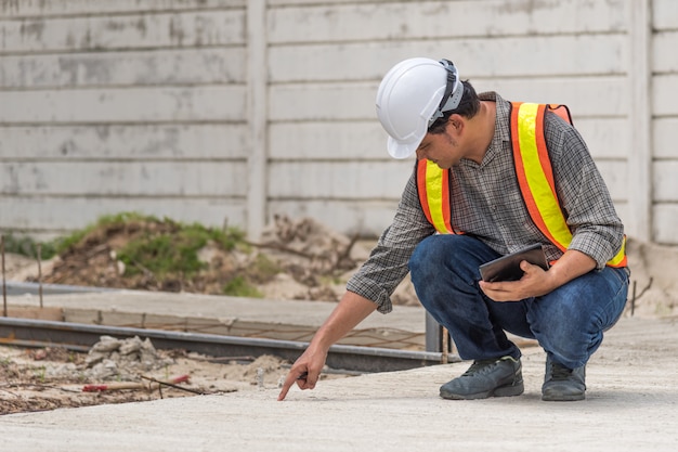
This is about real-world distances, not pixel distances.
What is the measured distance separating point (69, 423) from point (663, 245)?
10615 mm

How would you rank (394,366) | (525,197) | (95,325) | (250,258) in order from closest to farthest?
(525,197) < (394,366) < (95,325) < (250,258)

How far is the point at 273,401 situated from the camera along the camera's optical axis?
21.8 feet

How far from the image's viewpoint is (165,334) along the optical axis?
35.6 ft

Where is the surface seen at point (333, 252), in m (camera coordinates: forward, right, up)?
(16.98, -0.05, -0.21)

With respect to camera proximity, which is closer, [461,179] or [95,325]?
[461,179]

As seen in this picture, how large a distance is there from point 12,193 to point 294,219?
314 cm

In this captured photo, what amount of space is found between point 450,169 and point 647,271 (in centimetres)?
929

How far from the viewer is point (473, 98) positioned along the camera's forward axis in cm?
627

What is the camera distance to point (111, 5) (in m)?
18.6

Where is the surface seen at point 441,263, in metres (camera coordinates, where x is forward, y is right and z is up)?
(6.55, 0.31, -0.12)

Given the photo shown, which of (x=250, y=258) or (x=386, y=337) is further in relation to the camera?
(x=250, y=258)

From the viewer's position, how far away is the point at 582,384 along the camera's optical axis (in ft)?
21.4

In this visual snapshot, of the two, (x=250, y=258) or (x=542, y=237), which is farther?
(x=250, y=258)

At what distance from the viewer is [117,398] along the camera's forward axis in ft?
28.3

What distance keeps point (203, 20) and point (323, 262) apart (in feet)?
8.30

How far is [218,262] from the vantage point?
1690cm

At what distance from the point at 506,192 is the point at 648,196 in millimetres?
9857

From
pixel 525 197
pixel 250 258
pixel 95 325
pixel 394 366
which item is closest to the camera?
pixel 525 197

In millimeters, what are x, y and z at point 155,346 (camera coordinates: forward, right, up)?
(11041, -951, -623)

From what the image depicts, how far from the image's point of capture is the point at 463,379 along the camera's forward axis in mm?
6717

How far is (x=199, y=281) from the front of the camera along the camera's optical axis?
16643 millimetres

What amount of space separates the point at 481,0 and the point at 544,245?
10.4 m
